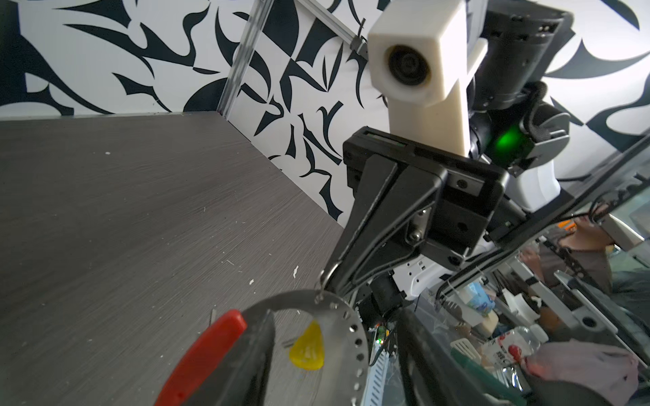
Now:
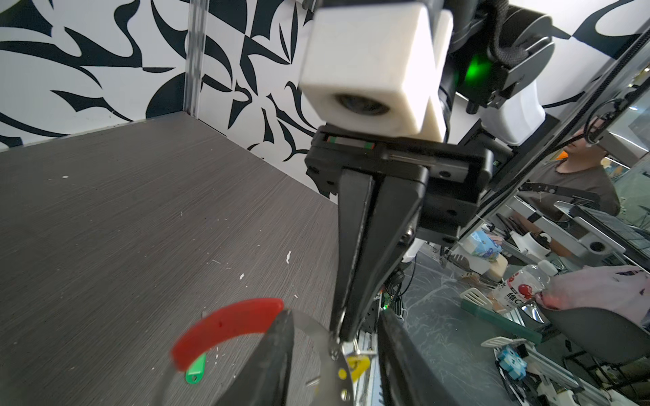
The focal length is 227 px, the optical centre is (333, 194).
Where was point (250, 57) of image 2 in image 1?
[290, 77]
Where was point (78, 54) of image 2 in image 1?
[144, 46]
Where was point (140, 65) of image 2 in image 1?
[192, 65]
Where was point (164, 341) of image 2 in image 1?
[174, 331]
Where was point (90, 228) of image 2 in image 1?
[123, 206]
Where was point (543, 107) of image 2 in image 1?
[557, 180]
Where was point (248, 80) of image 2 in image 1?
[284, 97]
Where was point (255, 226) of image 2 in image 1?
[268, 235]
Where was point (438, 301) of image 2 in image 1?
hidden
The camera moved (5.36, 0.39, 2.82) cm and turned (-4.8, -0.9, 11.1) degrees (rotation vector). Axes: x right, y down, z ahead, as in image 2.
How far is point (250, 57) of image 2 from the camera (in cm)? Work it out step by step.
Match in image 1: (290, 77)
Lens distortion: small, but non-square pixels can throw off triangulation
Estimated depth: about 70.8 cm
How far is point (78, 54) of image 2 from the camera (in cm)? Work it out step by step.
Match in image 1: (144, 46)
Lens distortion: small, but non-square pixels can throw off triangulation
Estimated depth: about 49.3 cm
